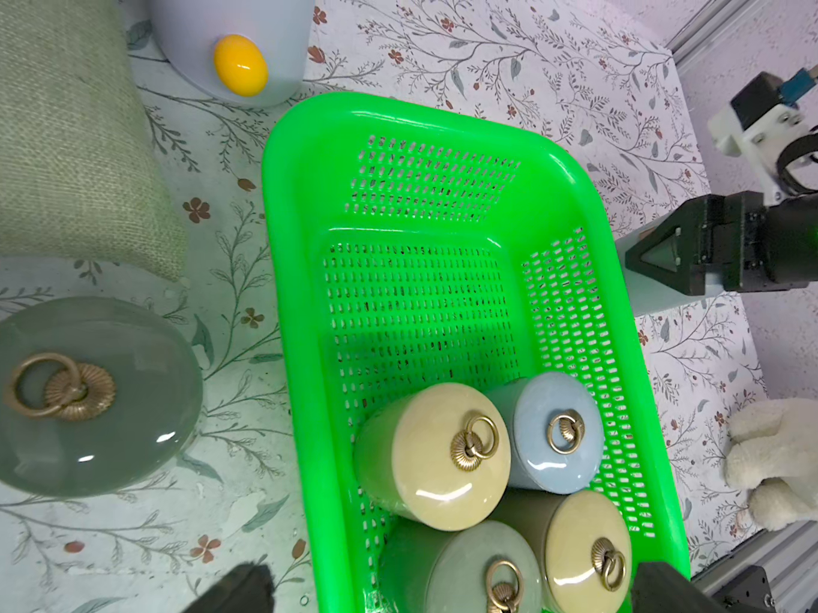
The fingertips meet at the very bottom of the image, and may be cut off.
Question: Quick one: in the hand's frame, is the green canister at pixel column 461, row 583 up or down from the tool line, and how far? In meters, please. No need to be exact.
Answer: 0.11 m down

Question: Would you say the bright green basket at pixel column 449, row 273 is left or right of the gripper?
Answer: left

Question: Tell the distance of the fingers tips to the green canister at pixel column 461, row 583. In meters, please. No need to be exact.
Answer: 0.14 m

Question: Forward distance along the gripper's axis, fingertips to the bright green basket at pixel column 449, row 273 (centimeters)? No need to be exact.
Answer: 29 cm

